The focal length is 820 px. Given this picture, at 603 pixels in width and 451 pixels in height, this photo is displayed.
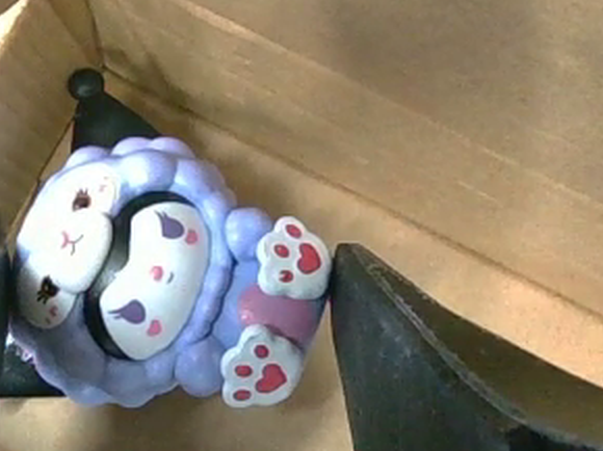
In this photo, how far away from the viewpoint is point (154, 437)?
17.6cm

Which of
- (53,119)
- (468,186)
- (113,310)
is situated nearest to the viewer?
(113,310)

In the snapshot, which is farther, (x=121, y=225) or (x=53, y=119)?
(x=53, y=119)

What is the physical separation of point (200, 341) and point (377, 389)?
0.100ft

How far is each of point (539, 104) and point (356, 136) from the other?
4.4 cm

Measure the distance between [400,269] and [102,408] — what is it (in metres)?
0.071

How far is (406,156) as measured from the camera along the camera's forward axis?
0.155 m

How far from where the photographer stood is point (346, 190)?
184mm

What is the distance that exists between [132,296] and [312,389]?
0.058m

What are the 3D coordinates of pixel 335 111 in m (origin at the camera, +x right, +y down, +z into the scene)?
(0.006, -0.021, 0.152)

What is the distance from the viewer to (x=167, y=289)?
13.5cm

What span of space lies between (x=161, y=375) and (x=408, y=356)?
4.7 cm

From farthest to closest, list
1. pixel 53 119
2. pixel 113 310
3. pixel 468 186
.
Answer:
pixel 53 119 → pixel 468 186 → pixel 113 310

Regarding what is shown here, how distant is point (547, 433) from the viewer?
0.260 feet

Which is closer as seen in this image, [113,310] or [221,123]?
[113,310]

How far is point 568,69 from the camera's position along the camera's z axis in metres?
0.109

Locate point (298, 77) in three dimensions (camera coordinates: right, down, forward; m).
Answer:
(-0.001, -0.027, 0.147)

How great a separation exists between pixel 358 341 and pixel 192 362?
2.8 centimetres

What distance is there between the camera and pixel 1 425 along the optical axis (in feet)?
0.574

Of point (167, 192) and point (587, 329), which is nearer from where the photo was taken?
point (167, 192)

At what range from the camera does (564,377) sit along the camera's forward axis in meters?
0.099

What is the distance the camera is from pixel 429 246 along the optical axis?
0.600ft

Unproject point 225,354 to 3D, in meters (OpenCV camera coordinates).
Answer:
(-0.013, 0.021, 0.138)
